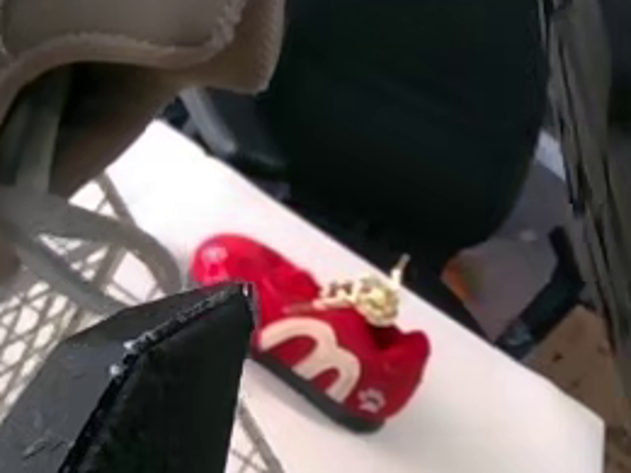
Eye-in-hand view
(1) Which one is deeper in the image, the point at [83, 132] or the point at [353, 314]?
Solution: point at [353, 314]
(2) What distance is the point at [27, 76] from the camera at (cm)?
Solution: 16.8
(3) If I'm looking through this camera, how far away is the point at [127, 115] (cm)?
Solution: 20.5
